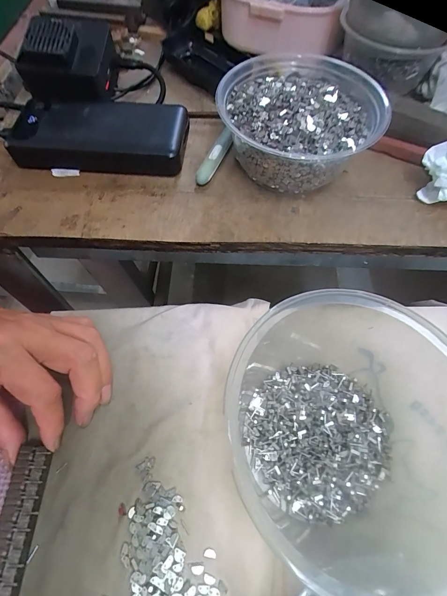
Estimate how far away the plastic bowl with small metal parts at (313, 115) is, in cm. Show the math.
Opposite edges: (216, 109), (391, 109)
Real size ≈ 15.4 cm
Apparent size = 391 - 216 = 175 px
Focal length ≈ 320 px
Distance = focal length * real size / apparent size = 320 * 15.4 / 175 = 28.2 cm
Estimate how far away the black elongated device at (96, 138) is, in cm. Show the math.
Opposite edges: (8, 132), (186, 143)
Real size ≈ 16.9 cm
Apparent size = sqrt((186 - 8)^2 + (143 - 132)^2) = 178 px
Distance = focal length * real size / apparent size = 320 * 16.9 / 178 = 30.4 cm
